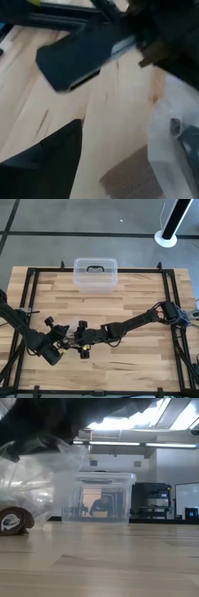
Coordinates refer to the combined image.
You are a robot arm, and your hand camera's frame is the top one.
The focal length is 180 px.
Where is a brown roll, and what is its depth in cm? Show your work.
Position in the image: (130, 174)
Edge pixels: (102, 189), (153, 172)
Apparent size = sqrt((153 - 102)^2 + (189 - 172)^2) = 54 px
Physical size ≈ 5.8 cm
Depth = focal length * physical size / apparent size = 180 * 5.8 / 54 = 19.3 cm
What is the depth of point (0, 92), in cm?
24.4
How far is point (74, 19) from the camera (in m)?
0.36
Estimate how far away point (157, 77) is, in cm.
28.5
